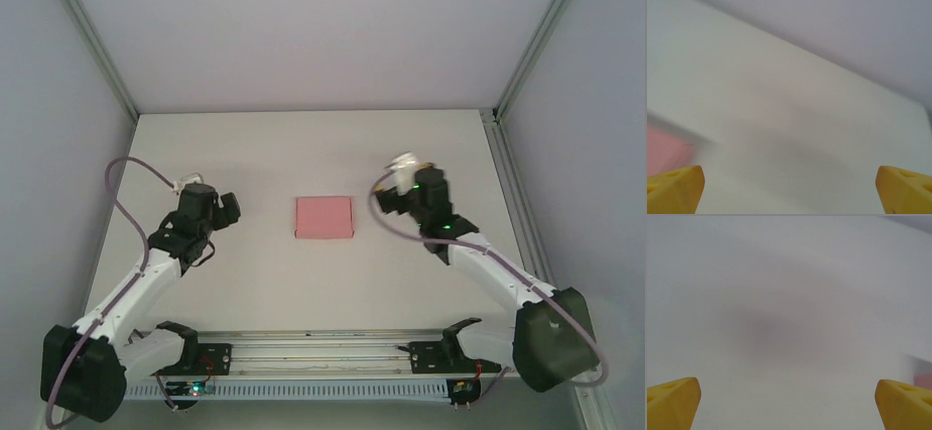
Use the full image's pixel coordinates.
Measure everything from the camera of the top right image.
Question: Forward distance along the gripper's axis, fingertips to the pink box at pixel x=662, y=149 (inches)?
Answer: It's 4.7 in.

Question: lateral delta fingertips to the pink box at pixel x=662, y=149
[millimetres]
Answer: Probably 177 mm to the left.

